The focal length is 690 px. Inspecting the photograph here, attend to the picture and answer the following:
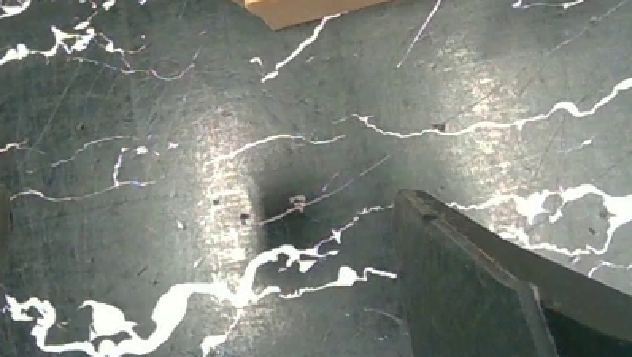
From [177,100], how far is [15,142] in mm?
74

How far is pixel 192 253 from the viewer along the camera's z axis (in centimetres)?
26.7

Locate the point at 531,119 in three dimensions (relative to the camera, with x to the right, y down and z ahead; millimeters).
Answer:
(75, -21, 252)

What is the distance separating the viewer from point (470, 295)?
108mm

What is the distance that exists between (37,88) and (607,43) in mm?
219

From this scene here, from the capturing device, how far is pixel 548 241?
0.825 ft

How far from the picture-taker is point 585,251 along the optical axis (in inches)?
9.85

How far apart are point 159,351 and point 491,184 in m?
0.14

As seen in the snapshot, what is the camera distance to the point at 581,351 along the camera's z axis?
0.08 meters

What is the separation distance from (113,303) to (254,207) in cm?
7.0

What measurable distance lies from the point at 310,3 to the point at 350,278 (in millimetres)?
101

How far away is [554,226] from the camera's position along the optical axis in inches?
9.89

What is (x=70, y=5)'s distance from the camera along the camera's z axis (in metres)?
0.27

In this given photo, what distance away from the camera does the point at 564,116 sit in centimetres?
25.0

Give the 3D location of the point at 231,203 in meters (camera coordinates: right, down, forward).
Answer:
(-0.033, 0.010, 0.265)

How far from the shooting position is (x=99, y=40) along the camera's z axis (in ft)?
0.89

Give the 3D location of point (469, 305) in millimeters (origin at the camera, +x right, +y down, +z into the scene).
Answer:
(22, 19, 108)

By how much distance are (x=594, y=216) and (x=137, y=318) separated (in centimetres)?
17.2
